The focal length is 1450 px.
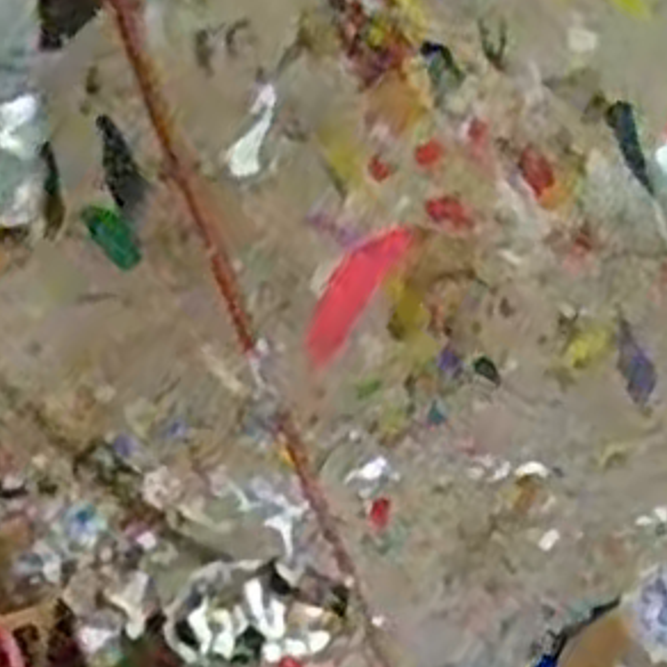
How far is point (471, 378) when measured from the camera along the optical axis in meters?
0.648

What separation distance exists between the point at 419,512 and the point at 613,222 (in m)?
0.161

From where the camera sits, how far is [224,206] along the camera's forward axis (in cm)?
59.7

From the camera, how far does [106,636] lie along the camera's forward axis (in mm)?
668

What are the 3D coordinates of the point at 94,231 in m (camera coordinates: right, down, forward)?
(-0.095, -0.040, 0.596)

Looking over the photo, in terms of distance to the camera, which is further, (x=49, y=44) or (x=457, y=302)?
(x=457, y=302)

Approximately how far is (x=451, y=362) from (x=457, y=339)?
1.1 cm

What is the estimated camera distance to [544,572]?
696mm

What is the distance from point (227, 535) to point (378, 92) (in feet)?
0.697

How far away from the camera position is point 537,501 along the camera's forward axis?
2.226 ft

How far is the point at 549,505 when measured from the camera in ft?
2.232

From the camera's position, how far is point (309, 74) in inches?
22.71

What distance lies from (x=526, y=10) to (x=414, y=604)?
0.283m

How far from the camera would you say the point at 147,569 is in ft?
2.157

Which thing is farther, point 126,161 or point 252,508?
point 252,508

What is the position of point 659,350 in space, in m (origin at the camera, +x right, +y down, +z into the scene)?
(0.148, 0.008, 0.654)

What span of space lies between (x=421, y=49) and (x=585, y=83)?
0.233 ft

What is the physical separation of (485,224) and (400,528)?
15.2cm

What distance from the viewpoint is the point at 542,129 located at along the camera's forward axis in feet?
1.983

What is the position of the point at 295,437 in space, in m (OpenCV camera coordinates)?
(-0.017, 0.046, 0.644)
